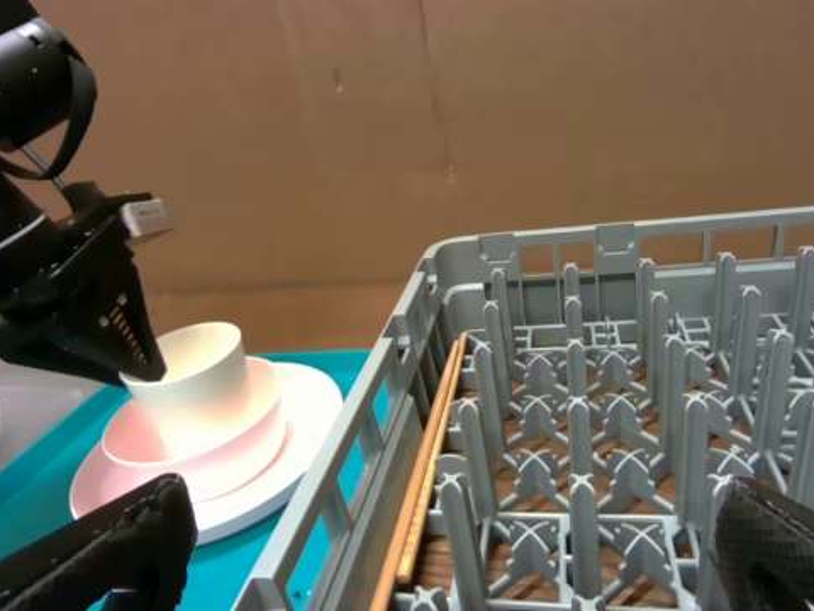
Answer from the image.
When the teal tray at [14, 510] is dragged toward the photo's centre, which side of it leads, right or left?
A: left
B: right
B
Would a person facing the camera need to reach to their right to get the small bowl at [233, 450]?
A: no
B: yes
B
In an unaltered print of this photo, which half, right or left, should you tell a friend to check for the part of the pale pink plate at [229, 511]?
A: left
B: right
A
Where, right or left, would the pale pink plate at [229, 511] be in a left-right mirrored copy of the picture?
A: right
B: left
A
